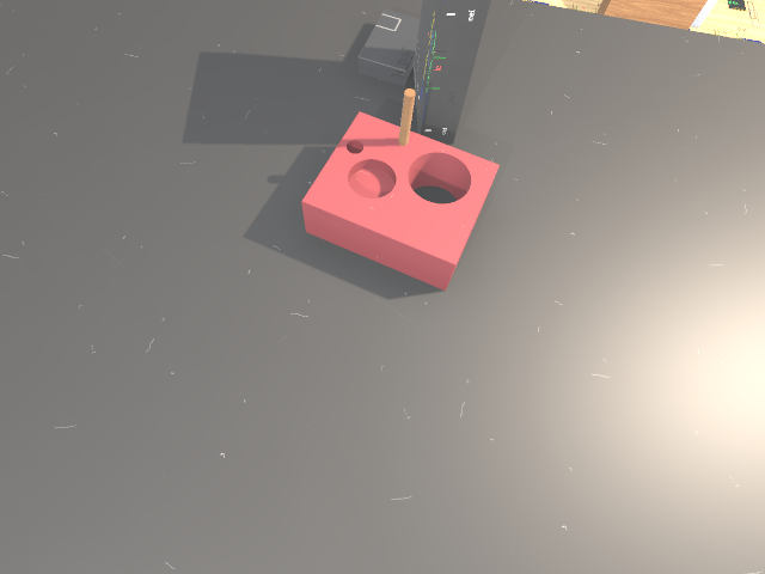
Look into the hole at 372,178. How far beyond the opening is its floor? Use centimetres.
1.1
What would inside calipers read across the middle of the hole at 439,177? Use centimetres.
5.2
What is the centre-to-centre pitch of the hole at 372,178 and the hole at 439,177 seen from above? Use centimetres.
5.5
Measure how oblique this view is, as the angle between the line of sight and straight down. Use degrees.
26
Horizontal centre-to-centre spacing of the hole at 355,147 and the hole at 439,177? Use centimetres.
7.4
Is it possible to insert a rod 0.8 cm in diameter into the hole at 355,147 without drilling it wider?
Yes
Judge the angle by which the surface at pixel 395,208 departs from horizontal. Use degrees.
0
